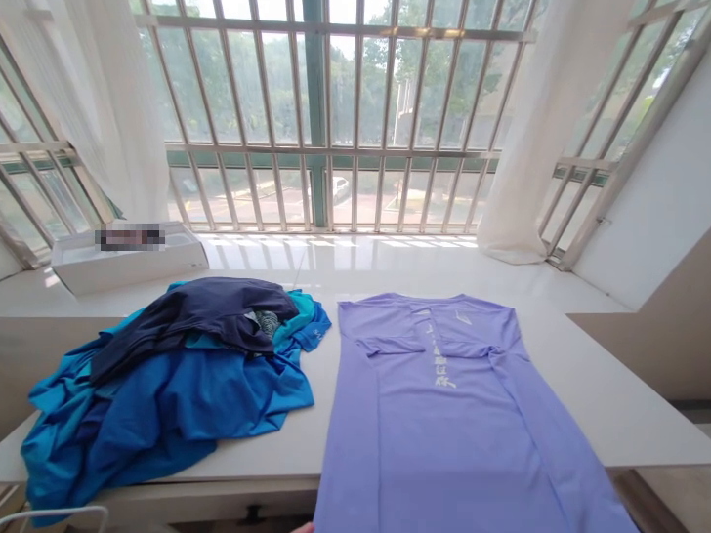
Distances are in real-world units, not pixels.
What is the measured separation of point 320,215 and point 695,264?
118.9cm

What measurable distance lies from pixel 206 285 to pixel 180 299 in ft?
0.181

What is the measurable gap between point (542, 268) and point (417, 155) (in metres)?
0.716

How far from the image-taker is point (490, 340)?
0.556 metres

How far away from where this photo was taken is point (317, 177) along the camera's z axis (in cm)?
123.9

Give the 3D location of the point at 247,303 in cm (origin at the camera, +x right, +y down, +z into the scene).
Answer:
(-19.0, 8.7, 53.3)

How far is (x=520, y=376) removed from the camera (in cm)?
47.1

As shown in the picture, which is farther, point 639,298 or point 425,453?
point 639,298

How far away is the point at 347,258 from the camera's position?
1427mm

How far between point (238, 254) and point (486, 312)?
1177 millimetres

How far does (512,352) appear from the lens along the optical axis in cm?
52.6

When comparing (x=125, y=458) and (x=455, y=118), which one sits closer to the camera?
(x=125, y=458)

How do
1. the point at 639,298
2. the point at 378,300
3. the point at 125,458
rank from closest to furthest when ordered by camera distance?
the point at 125,458 < the point at 378,300 < the point at 639,298

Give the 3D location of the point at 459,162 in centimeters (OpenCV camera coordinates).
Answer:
(40.5, -53.2, 119.2)

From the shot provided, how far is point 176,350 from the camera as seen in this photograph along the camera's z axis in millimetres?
403

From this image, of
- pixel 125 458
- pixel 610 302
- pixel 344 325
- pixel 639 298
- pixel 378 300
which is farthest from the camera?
pixel 610 302

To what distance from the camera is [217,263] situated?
1524 millimetres

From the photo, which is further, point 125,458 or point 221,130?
point 221,130

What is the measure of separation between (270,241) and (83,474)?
3.765ft

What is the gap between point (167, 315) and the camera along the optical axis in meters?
0.465

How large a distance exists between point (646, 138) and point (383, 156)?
75.2 cm

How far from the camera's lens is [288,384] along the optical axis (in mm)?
449

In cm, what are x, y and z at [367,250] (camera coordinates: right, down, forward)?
(5.5, -9.5, 139.1)
